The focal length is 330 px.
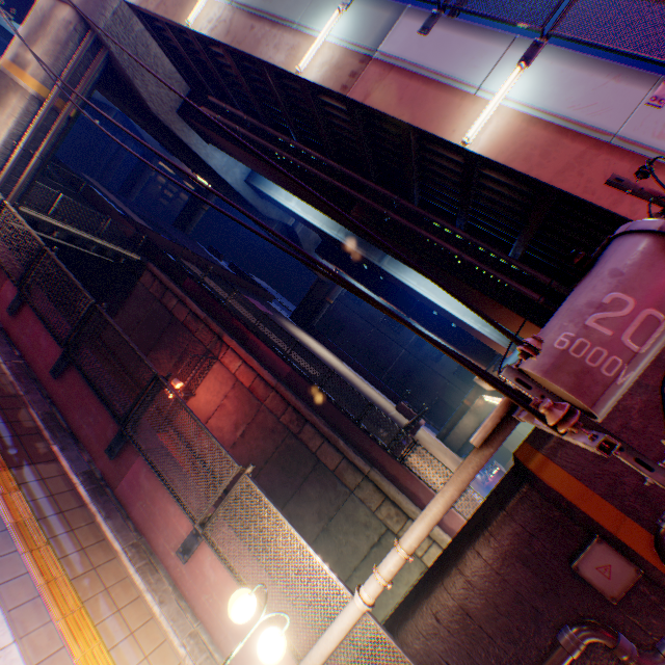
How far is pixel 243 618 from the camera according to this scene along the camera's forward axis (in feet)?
10.8

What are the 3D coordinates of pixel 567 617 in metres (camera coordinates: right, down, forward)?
(3.37, 4.08, 4.76)

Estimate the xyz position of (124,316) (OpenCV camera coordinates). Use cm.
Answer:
(-1333, -103, 2128)

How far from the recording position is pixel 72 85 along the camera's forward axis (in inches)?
495

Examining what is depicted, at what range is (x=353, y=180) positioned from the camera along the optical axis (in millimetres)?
11727

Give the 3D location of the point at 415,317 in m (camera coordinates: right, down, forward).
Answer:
(6.65, -1.21, 26.77)

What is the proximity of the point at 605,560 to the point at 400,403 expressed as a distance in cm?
2864

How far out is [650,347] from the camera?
265 cm

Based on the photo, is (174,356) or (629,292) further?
(174,356)

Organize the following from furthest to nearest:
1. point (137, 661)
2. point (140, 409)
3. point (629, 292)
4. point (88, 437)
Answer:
point (88, 437)
point (140, 409)
point (137, 661)
point (629, 292)

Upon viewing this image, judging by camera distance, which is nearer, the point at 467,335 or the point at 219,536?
the point at 219,536

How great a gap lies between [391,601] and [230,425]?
10634mm

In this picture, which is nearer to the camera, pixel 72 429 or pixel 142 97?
pixel 72 429

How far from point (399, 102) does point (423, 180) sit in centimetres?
243

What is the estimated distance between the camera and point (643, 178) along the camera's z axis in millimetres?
3730

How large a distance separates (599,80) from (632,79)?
518mm

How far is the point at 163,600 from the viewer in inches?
194

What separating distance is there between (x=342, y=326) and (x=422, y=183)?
46301mm

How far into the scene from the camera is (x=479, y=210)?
356 inches

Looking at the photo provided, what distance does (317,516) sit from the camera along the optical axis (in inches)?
599

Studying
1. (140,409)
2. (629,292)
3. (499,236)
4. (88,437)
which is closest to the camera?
(629,292)

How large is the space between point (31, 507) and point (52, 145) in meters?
14.7

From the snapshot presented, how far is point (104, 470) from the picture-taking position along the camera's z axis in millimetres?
6074
